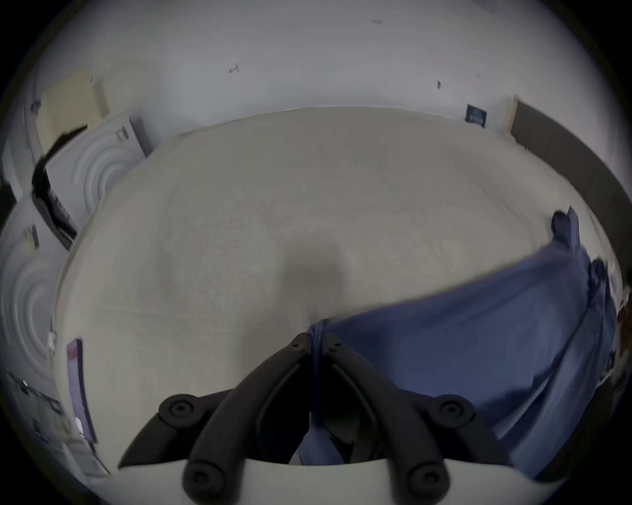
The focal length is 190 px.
Prompt: What's the distance to pixel column 184, row 285 from the camera position?
Response: 14.6 centimetres

Prompt: Estimate how far from the lens pixel column 407, row 169 is.
Response: 25.5 centimetres

Prompt: At what distance from the camera does pixel column 231, row 126 appear?
Response: 51.5 centimetres

